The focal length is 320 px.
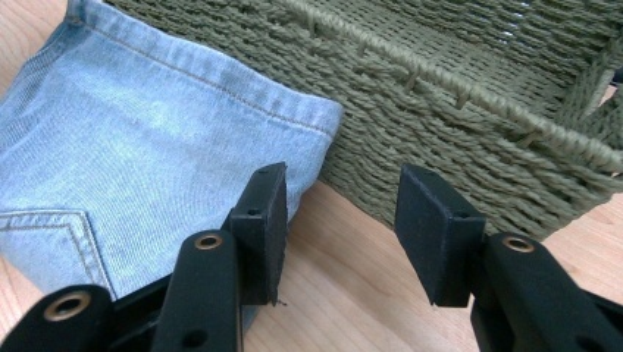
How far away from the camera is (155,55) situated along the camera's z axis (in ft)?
0.58

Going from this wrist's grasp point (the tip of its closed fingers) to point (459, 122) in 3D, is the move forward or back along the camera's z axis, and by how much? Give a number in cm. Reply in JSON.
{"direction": "forward", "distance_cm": 1.9}

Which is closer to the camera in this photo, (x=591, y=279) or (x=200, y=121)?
(x=200, y=121)

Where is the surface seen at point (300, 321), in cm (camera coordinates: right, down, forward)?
(-0.6, 8.2, 17.8)

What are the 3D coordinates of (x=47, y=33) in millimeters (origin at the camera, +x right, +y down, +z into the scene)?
(-271, -147, 327)

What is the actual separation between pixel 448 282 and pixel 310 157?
87 mm

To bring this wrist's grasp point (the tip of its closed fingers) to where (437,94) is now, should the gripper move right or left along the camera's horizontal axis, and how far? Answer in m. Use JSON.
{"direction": "right", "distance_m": 0.043}

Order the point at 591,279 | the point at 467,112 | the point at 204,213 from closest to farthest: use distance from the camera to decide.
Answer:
1. the point at 467,112
2. the point at 204,213
3. the point at 591,279

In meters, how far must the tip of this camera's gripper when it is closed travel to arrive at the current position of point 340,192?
0.12

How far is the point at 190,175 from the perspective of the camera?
156mm

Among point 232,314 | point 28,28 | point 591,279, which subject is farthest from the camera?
point 28,28

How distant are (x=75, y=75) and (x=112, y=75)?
0.02 m

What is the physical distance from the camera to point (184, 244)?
0.07m

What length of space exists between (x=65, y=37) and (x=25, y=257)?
0.13m

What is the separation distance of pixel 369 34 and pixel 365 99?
0.03 m

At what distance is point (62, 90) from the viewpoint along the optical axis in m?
0.18

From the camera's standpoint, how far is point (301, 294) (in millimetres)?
188

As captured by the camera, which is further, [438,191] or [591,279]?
[591,279]

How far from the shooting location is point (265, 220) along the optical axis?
0.07 m

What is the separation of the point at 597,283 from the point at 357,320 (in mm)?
157

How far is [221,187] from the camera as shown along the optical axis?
0.15 metres

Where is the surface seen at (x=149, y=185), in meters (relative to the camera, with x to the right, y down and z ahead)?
(-0.079, 0.005, 0.155)

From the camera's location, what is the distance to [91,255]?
13.7 centimetres

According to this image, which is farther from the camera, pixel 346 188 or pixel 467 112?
pixel 346 188

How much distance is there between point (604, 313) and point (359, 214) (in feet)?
0.54

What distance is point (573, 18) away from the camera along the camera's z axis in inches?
11.08

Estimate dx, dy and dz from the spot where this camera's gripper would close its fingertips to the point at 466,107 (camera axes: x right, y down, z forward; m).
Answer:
(0.052, -0.033, 0.012)
